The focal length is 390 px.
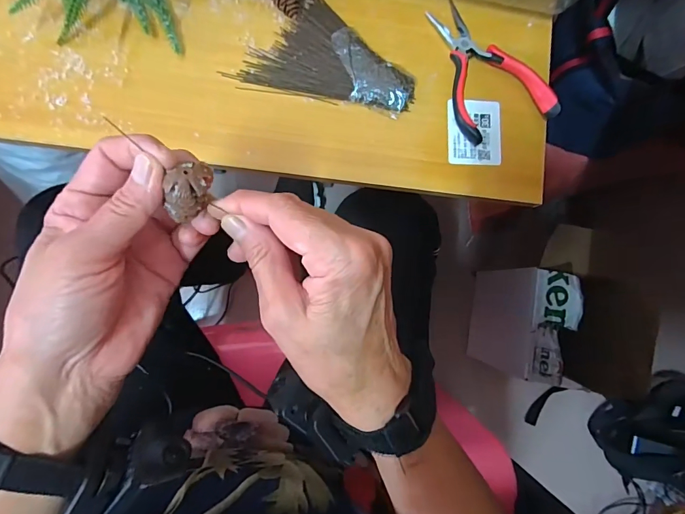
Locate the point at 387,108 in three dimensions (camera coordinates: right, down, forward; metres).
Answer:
(0.040, -0.128, 0.332)

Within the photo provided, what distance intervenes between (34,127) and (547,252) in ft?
2.124

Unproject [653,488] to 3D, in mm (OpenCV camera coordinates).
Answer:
(693, 513, 847)

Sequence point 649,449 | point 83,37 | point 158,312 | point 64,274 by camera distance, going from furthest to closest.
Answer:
1. point 649,449
2. point 83,37
3. point 158,312
4. point 64,274

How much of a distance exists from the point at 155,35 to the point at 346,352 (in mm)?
312

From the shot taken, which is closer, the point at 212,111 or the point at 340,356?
the point at 340,356

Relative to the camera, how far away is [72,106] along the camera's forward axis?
0.320 meters

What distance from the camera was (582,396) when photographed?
831 mm

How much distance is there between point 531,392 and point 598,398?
0.563 ft

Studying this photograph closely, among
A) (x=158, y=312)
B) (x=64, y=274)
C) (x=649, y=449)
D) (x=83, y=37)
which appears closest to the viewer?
(x=64, y=274)

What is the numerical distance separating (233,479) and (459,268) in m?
0.682

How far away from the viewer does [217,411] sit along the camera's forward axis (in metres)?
0.365

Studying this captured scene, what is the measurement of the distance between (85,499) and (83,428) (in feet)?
0.105

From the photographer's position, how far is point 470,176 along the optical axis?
347 millimetres

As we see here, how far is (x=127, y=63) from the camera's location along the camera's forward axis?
32.8cm

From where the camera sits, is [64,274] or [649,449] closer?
[64,274]

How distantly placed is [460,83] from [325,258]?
0.251 m

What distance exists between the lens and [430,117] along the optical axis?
0.346 m

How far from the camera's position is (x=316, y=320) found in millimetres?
179

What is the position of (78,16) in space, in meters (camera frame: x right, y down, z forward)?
(-0.214, -0.196, 0.325)

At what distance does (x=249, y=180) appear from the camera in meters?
0.832

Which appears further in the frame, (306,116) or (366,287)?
(306,116)

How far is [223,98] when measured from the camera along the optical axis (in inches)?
13.05
